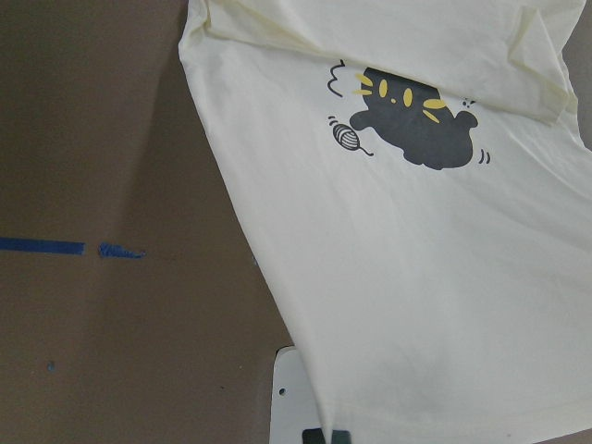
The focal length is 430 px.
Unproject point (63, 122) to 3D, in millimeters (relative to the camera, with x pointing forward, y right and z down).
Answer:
(350, -190, -83)

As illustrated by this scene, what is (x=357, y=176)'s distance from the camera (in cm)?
37.0

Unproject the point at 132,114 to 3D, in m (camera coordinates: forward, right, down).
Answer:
(0.368, -0.140, -0.094)

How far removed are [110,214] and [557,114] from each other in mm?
478

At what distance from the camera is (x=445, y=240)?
38.4 cm

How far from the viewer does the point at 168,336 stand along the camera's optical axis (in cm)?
37.9

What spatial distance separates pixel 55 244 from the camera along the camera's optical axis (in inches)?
13.67

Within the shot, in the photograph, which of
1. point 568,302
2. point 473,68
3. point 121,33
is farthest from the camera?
point 473,68

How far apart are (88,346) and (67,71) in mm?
227

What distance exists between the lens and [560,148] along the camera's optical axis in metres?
0.481

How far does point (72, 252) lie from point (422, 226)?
0.969 feet

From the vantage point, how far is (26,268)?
0.341 m

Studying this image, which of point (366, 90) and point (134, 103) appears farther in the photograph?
point (366, 90)

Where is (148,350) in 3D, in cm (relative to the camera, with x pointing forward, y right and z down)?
(37.3, -12.8, 10.9)

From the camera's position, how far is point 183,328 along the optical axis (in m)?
0.383

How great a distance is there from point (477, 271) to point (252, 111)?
24.0 cm

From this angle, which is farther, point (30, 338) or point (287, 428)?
point (287, 428)

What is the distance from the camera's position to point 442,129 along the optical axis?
42.8cm

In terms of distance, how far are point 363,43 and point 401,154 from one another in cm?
11.1

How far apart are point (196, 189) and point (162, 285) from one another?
9.0 centimetres

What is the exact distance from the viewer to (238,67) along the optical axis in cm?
38.0

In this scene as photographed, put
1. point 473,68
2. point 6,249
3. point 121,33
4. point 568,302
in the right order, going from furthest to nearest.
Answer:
1. point 473,68
2. point 568,302
3. point 121,33
4. point 6,249

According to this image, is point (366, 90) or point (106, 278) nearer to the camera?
point (106, 278)
